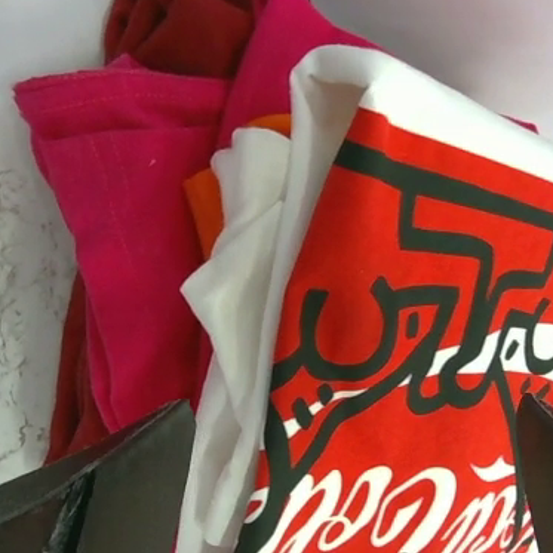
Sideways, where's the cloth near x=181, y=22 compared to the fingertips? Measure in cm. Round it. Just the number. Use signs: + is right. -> -6
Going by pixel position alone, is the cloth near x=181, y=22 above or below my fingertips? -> above
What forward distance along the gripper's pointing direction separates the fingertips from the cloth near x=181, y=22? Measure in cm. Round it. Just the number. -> 14
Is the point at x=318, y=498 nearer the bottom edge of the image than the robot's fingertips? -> yes
